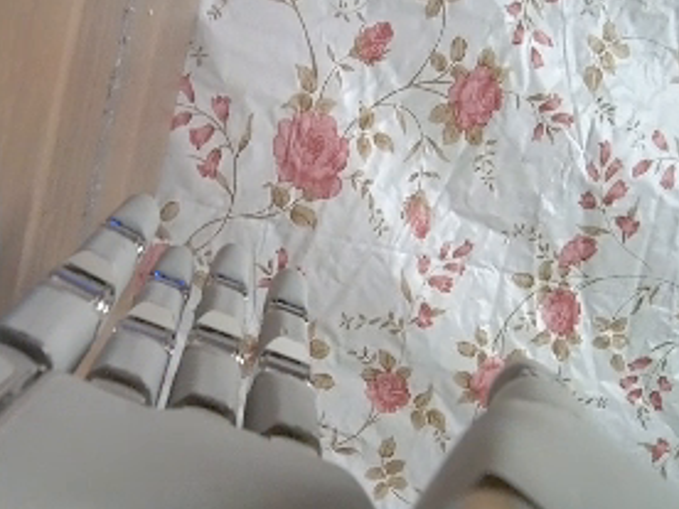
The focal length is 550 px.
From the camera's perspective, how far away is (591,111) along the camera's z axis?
2.072 feet

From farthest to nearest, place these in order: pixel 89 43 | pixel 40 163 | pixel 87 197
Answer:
1. pixel 87 197
2. pixel 89 43
3. pixel 40 163

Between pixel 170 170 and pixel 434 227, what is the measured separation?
27.9cm

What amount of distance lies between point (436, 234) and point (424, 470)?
0.244m

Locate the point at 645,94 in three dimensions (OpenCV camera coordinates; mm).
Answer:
(314, -154, 649)

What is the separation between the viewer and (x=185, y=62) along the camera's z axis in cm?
52.2

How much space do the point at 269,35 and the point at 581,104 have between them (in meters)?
0.334

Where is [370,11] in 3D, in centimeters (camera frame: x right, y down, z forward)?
(2.4, -22.3, 57.0)

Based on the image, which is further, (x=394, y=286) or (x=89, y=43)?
(x=394, y=286)

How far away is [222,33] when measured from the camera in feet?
1.736

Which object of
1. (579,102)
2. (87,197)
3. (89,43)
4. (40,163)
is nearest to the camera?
(40,163)

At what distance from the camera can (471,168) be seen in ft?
1.997

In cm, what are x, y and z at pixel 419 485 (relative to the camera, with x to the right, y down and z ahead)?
(8.4, 24.2, 62.6)

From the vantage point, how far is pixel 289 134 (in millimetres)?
552

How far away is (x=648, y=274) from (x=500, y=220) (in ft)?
0.591

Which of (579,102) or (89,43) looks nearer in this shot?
(89,43)

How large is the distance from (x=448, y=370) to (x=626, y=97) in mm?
324

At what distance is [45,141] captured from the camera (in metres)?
0.185

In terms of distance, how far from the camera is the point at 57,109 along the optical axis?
0.631ft

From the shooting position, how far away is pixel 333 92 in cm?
56.3

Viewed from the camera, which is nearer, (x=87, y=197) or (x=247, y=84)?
(x=87, y=197)

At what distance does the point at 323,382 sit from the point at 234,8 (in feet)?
1.189

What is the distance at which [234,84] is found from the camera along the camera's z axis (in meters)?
0.535
